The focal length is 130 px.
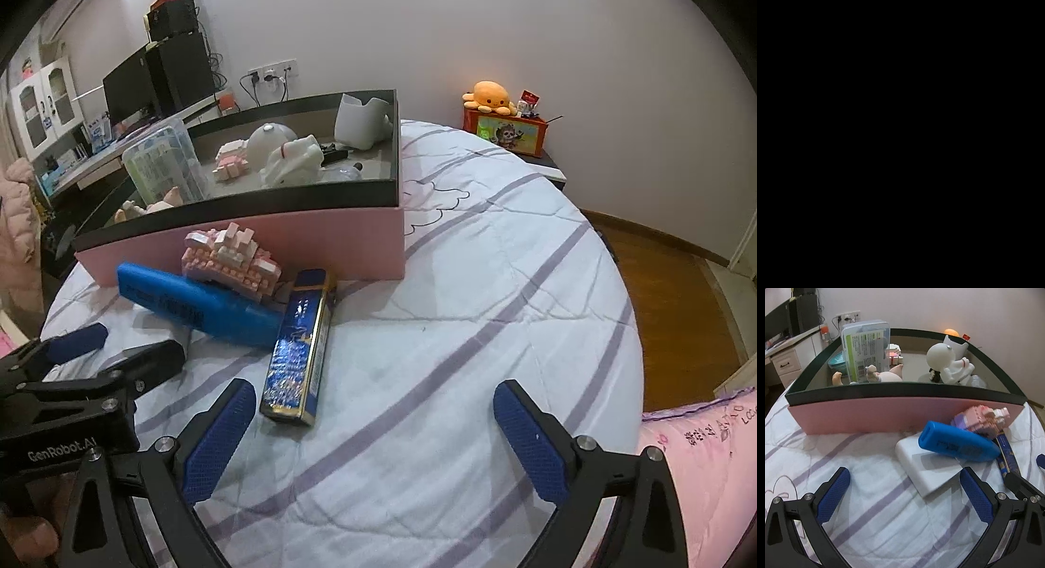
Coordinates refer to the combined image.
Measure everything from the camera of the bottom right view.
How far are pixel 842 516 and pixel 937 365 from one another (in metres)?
0.21

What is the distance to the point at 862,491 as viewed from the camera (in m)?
0.10

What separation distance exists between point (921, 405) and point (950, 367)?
0.314 feet

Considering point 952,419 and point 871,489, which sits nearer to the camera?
point 871,489

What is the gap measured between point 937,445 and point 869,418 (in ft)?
0.21

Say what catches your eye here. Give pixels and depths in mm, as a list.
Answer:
- white box (928, 467): 98 mm
- blue case (958, 445): 89 mm

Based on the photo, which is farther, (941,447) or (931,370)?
(931,370)

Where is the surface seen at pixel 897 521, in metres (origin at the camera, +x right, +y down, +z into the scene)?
(-0.006, 0.073, 0.085)

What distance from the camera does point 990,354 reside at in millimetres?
1133

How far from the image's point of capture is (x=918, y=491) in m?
0.10

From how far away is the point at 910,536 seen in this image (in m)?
0.08

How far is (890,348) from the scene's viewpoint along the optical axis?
0.21 meters

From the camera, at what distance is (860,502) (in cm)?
9.1

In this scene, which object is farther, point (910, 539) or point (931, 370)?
point (931, 370)

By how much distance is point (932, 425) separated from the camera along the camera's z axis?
79 millimetres

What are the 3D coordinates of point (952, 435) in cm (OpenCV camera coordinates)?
(3.0, 0.5, 8.2)

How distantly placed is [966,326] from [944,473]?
4.743ft

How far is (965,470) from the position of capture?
3.88 inches
